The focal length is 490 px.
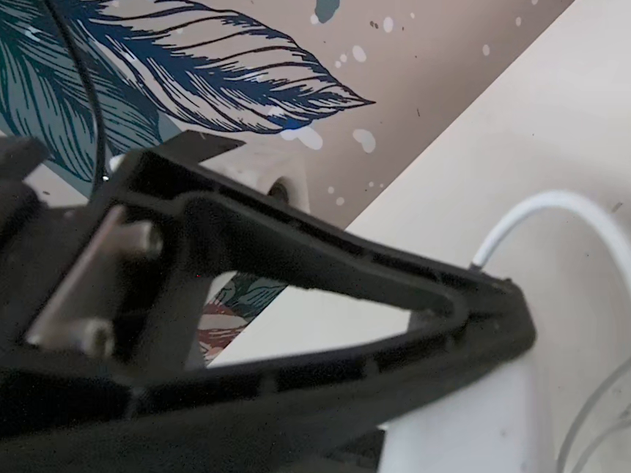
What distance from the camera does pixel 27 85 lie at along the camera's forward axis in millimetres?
415

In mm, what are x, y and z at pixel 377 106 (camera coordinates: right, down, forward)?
(64, -121, 493)

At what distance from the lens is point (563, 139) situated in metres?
0.34

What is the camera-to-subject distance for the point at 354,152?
0.50 metres

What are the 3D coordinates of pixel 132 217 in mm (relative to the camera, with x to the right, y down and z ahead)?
(-28, -3, 95)

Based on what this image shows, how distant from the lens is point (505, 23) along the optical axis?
0.50 m

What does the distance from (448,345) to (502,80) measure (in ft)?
1.36

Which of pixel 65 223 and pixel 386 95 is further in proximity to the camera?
pixel 386 95

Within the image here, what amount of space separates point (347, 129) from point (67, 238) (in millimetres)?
424

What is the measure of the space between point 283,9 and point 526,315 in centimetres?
40.6

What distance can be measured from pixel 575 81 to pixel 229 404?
398 millimetres

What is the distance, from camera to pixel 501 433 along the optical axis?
0.240ft

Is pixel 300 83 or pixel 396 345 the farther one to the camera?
pixel 300 83

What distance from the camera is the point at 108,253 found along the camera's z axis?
0.287ft

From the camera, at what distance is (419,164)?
43.7 centimetres

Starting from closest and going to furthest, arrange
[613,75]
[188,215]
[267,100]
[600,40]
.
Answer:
[188,215] < [613,75] < [600,40] < [267,100]

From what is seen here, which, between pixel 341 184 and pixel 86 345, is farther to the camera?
pixel 341 184

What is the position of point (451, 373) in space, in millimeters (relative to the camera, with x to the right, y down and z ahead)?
(22, 21, 78)

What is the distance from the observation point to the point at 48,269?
0.260 ft

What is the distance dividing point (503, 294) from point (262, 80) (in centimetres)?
39.6

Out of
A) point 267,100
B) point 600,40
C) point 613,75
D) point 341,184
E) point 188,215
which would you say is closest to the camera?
point 188,215

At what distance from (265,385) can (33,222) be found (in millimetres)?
44

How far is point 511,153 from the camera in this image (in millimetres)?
366
